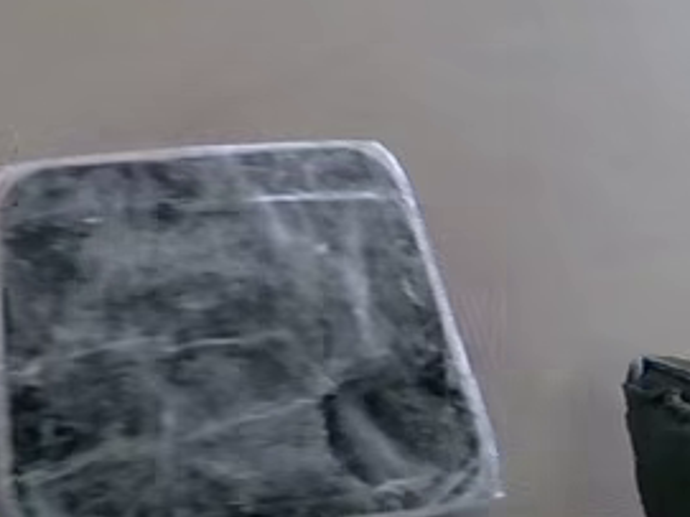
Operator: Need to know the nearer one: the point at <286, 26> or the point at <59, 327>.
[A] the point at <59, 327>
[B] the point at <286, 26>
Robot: [A]
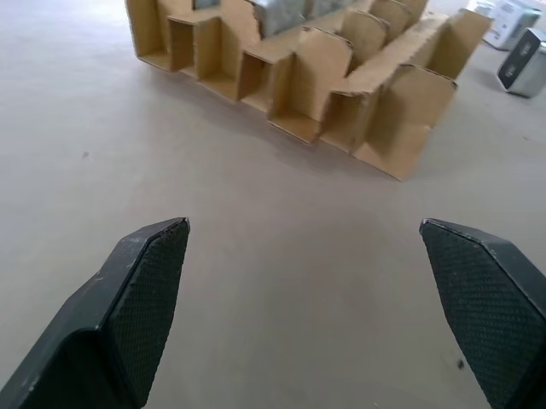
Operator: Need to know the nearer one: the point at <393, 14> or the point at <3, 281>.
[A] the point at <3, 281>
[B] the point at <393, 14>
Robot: [A]
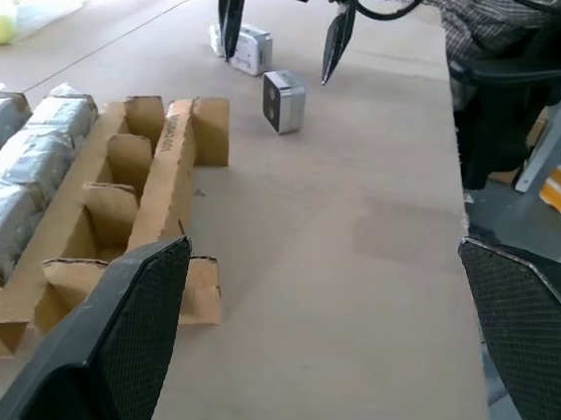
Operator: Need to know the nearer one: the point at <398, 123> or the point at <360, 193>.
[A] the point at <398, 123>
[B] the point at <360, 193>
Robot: [B]
